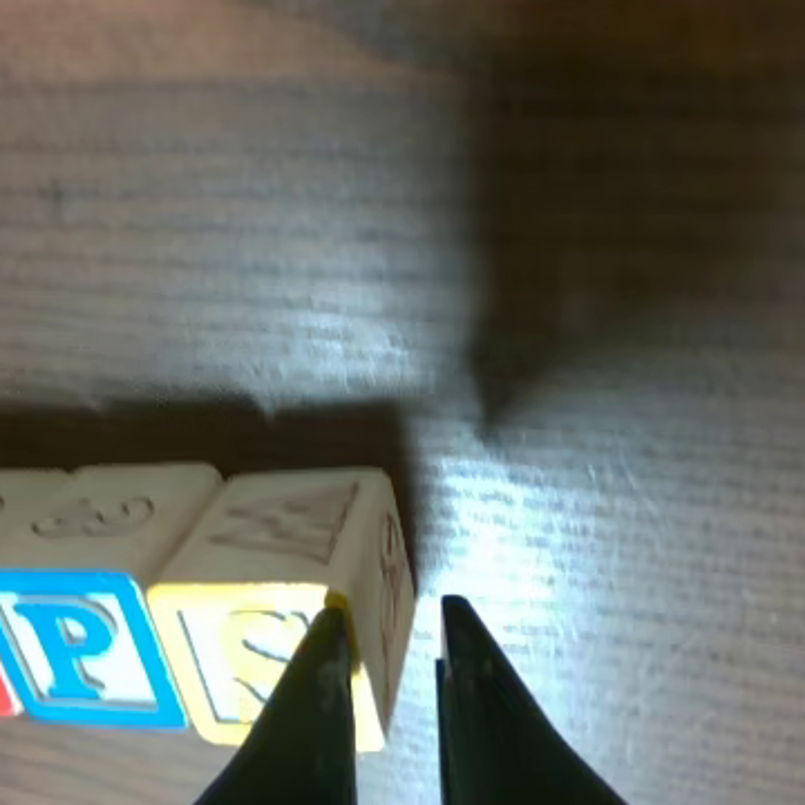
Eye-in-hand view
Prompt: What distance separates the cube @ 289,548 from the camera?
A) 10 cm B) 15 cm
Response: A)

